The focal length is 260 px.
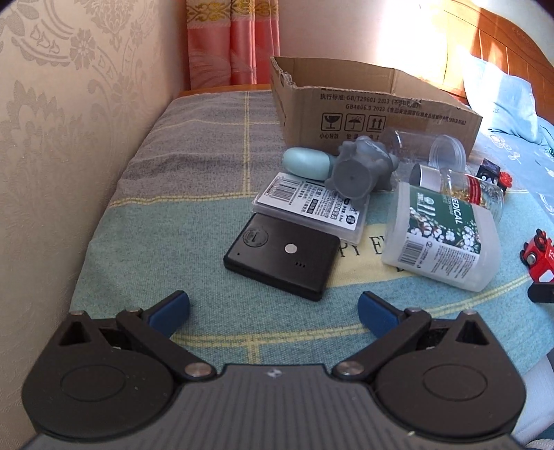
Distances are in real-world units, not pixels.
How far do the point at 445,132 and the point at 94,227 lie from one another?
0.392m

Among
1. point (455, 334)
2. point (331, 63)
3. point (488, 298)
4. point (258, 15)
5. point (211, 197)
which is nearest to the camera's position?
point (455, 334)

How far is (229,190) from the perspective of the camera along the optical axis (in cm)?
22.6

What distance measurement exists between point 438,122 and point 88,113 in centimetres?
36.9

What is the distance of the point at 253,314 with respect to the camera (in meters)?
0.146

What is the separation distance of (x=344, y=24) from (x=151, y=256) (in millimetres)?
1218

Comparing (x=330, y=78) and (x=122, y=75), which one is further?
(x=330, y=78)

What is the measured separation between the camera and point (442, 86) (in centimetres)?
86.2

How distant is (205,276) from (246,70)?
0.533 m

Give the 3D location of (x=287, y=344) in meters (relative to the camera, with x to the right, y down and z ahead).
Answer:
(0.008, 0.062, 0.133)

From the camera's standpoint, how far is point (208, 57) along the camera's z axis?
0.472 m

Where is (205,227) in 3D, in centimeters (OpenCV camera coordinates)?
(-5.3, -0.3, 19.4)

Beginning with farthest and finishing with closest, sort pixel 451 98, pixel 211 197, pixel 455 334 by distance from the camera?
pixel 451 98 > pixel 211 197 > pixel 455 334

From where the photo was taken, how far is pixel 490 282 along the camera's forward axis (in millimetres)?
153

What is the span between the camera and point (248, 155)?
253 mm

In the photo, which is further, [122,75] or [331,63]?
[331,63]

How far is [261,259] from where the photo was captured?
0.163 m

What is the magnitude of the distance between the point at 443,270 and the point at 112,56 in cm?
38.3

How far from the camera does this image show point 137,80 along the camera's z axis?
0.928ft

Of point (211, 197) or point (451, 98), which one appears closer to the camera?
point (211, 197)

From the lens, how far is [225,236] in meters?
0.189

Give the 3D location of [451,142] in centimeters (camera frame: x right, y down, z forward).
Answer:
(18.6, -9.4, 21.1)

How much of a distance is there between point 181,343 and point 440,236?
0.166 meters
